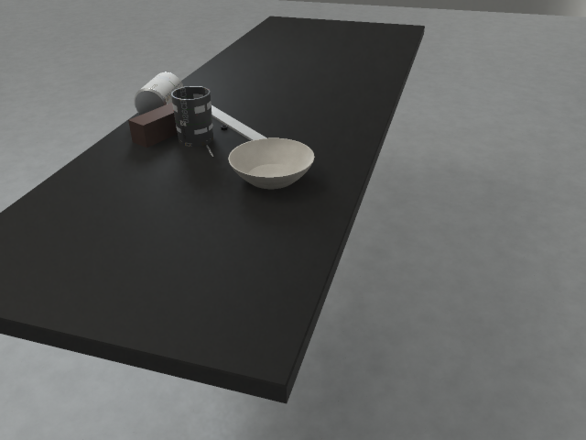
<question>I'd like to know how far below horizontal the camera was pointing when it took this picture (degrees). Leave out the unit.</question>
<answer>34</answer>
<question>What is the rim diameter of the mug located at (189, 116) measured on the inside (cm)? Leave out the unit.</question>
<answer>7</answer>
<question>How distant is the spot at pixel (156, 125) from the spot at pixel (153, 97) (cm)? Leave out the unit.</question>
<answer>10</answer>
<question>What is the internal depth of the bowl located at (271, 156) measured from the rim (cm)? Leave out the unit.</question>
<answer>4</answer>
